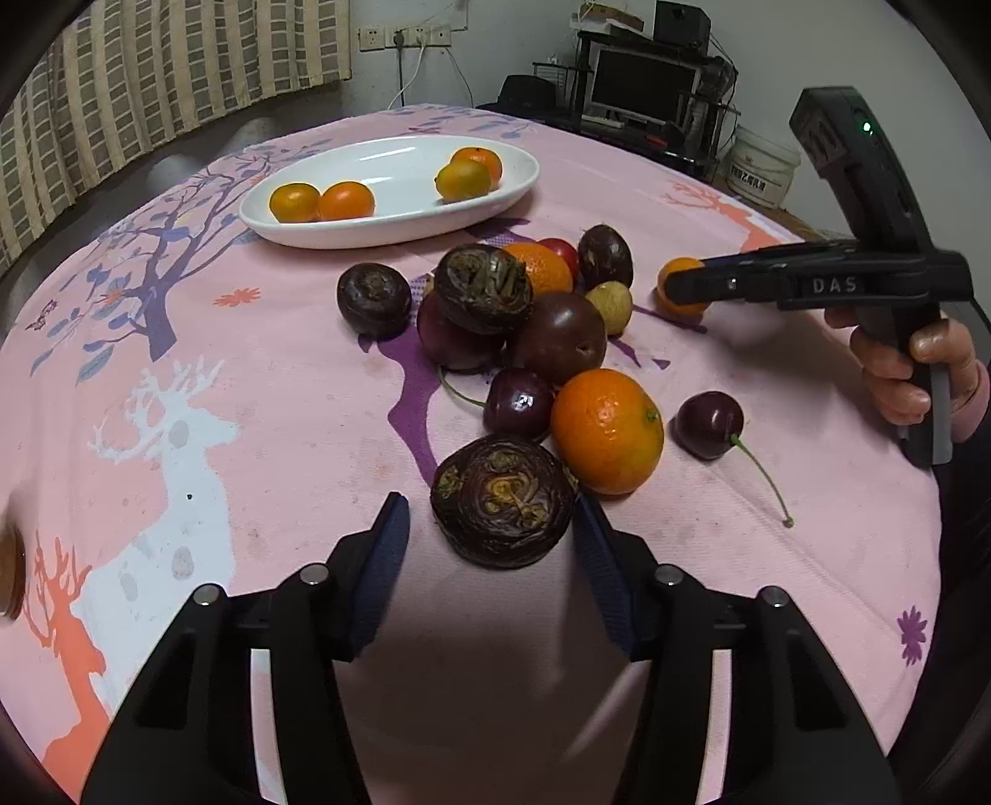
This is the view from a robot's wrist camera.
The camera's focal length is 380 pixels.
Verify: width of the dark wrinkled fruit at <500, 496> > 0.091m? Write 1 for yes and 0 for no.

0

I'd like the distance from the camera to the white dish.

0.330m

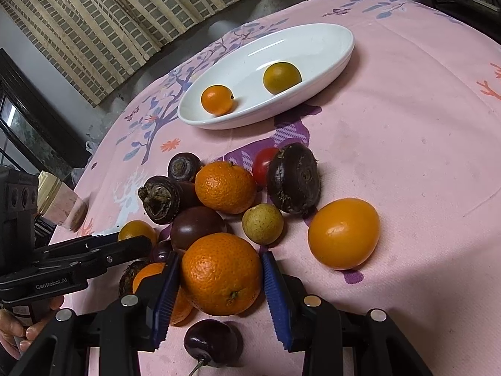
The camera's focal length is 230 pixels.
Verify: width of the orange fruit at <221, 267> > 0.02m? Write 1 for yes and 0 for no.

1

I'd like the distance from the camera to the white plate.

0.245m

